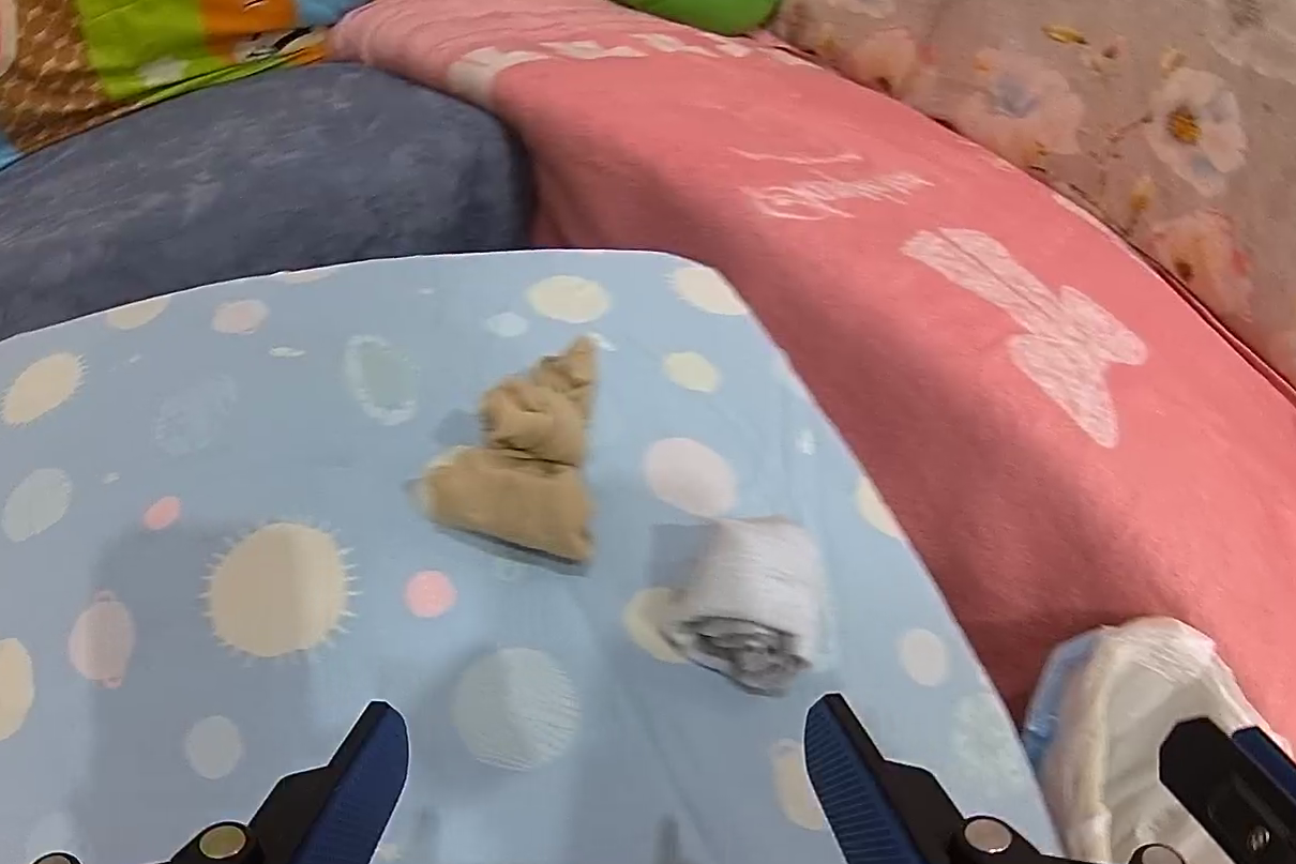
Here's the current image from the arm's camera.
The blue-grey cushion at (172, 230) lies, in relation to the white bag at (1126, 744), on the left side of it in the image.
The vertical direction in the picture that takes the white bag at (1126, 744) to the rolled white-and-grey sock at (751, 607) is up.
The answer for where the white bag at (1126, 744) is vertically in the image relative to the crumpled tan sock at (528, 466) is down.
